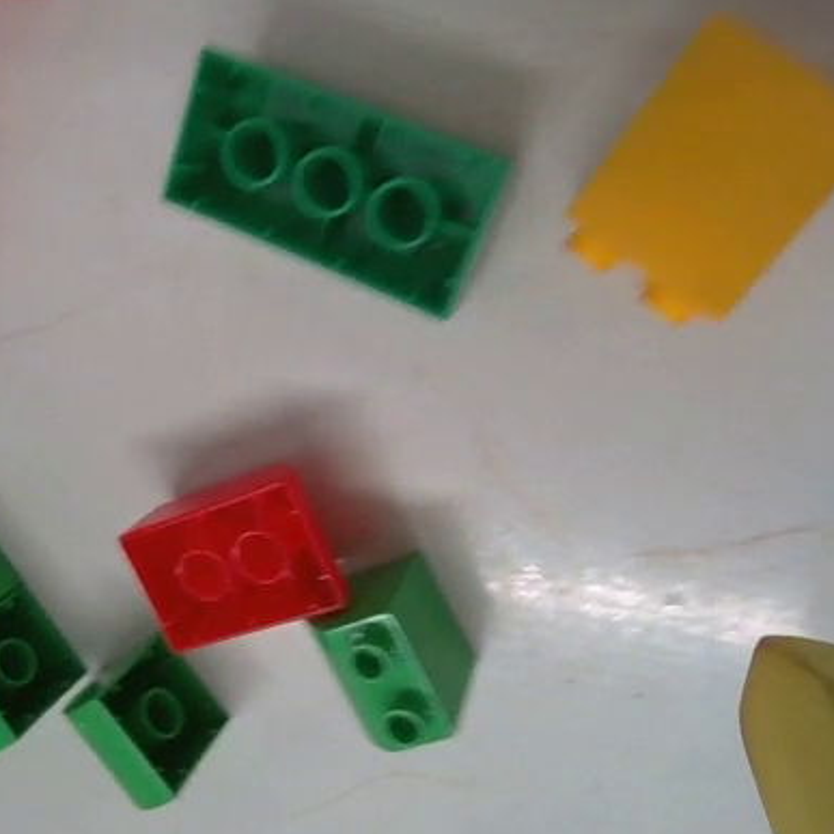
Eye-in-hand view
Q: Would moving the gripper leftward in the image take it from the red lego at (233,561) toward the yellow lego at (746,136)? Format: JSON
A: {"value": "no"}
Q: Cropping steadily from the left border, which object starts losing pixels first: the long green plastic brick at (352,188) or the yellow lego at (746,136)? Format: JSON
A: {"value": "the long green plastic brick"}
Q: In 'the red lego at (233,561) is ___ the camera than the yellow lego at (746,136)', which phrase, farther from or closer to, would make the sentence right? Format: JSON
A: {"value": "farther from"}
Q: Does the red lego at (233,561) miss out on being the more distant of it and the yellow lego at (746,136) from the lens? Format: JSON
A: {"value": "no"}
